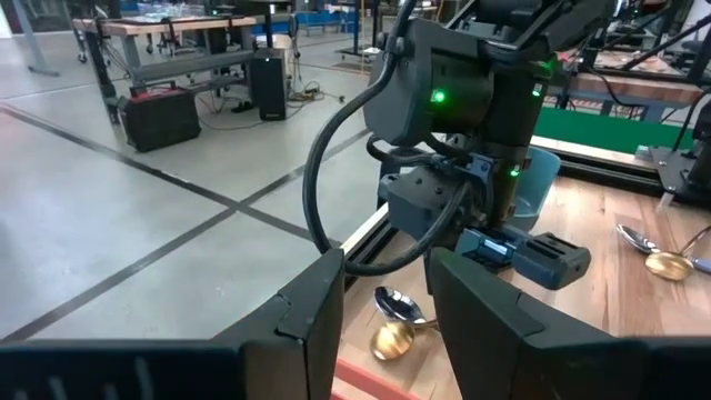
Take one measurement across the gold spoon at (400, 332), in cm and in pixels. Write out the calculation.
Physical span: about 2.6 cm
Edge pixels: (392, 321), (411, 346)
Apparent span = sqrt((411 - 392)^2 + (346 - 321)^2) = 31 px
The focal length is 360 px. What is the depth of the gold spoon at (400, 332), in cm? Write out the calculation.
Depth = focal length * physical span / apparent span = 360 * 2.6 / 31 = 30.2 cm
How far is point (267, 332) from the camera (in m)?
0.059
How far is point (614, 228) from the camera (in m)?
0.477
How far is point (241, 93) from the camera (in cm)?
386.7
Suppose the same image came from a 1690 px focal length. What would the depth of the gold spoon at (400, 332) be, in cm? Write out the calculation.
Depth = focal length * physical span / apparent span = 1690 * 2.6 / 31 = 141.7 cm
